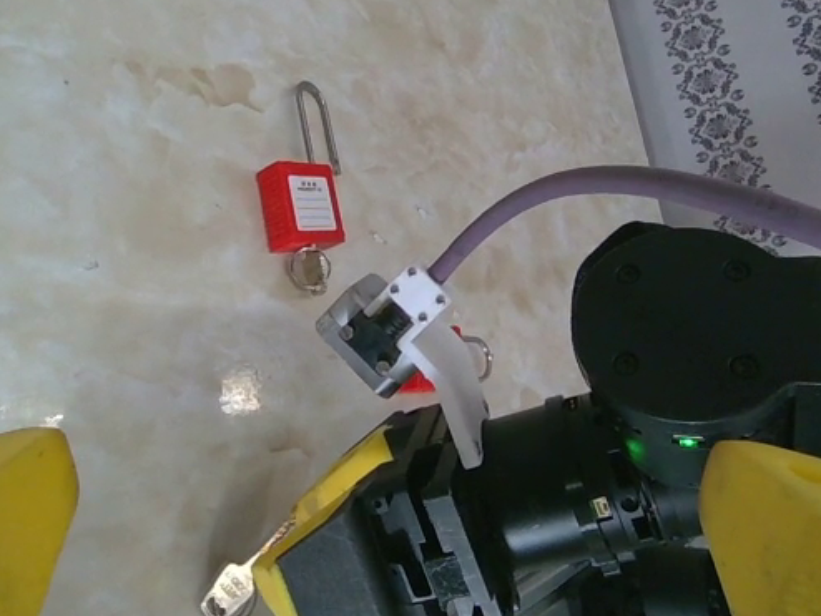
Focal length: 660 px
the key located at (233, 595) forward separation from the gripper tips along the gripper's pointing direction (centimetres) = 11
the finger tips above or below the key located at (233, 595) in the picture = above
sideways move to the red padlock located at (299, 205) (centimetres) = left 5
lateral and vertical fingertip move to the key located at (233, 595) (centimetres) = left 7, then down 19
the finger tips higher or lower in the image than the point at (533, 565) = higher
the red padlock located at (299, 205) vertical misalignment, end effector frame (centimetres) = down 7
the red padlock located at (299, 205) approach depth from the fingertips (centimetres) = 24
